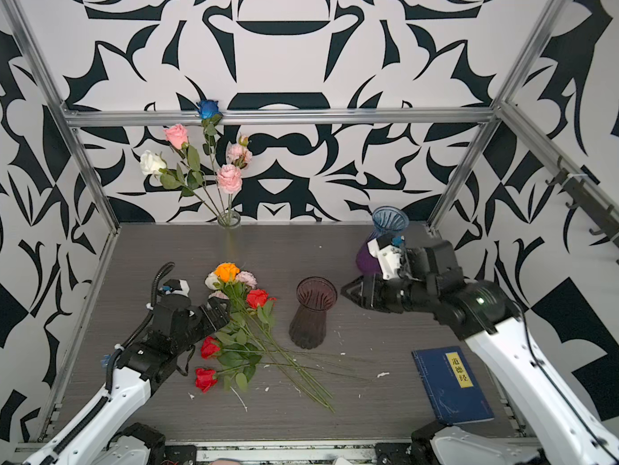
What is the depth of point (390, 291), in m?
0.59
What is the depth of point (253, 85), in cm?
91.3
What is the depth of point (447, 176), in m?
1.15
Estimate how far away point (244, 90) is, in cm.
94.2
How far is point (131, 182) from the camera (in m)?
1.15
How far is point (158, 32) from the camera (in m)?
0.81
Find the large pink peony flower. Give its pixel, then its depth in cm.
(229, 176), 88.1 cm
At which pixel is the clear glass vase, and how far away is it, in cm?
(228, 218), 99.9 cm
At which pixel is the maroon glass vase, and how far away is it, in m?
(315, 295), 0.844 m
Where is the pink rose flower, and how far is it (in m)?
(178, 134), 0.842 m
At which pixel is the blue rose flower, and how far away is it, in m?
(209, 110), 0.882 m
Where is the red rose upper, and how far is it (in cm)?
(256, 298), 97.8 cm
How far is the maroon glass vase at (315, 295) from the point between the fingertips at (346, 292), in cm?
14.7
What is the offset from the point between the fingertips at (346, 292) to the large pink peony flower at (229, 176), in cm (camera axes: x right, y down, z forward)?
-26.1, -28.2, 17.6
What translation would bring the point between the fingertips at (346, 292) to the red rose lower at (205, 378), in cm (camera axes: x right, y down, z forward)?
-31.7, 22.8, 13.3
